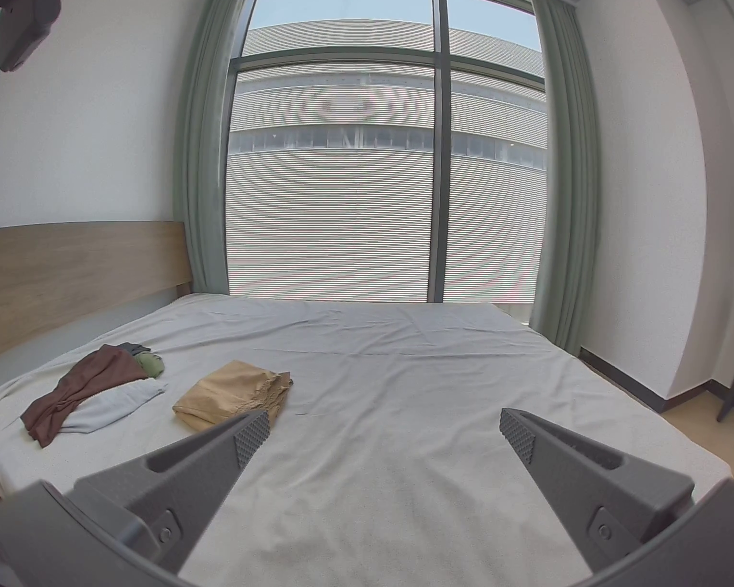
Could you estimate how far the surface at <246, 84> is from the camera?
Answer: Around 1.316 meters.
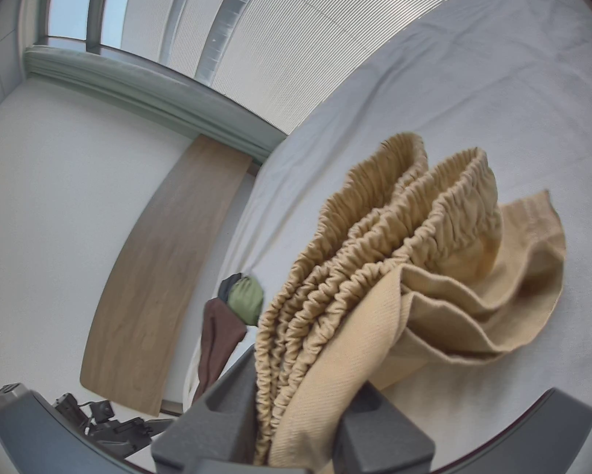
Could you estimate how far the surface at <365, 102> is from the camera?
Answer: Around 0.378 meters.
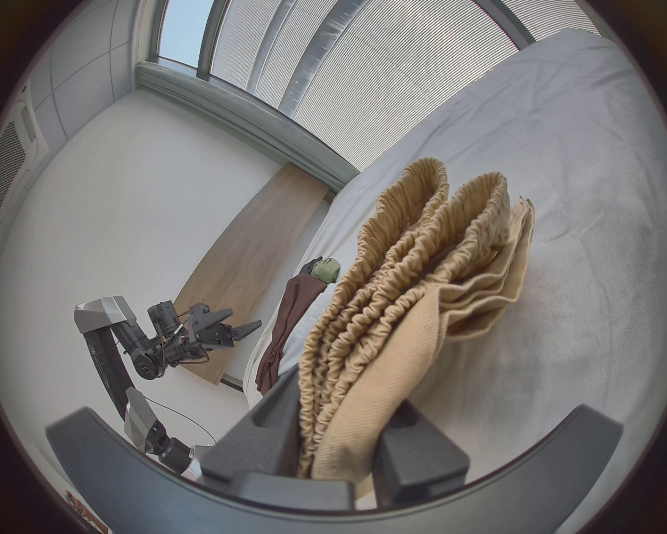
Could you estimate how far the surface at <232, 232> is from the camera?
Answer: Around 0.953 meters.
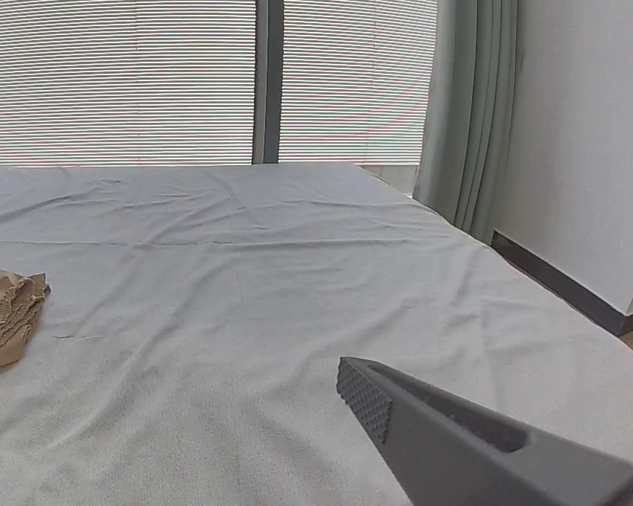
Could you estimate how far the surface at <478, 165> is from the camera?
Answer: Around 1.717 meters.
